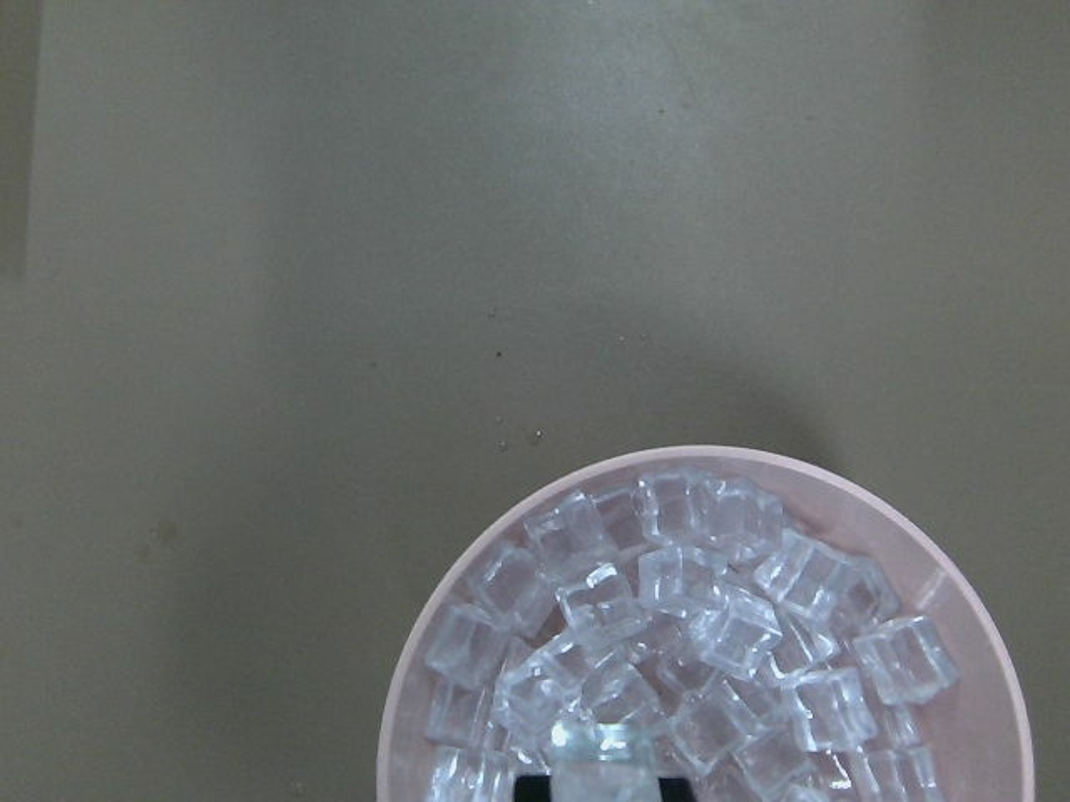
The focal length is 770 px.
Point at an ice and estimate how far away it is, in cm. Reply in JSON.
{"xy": [830, 714], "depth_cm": 27.4}
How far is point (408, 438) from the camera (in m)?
0.337
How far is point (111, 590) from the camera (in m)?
0.332
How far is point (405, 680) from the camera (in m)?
0.238
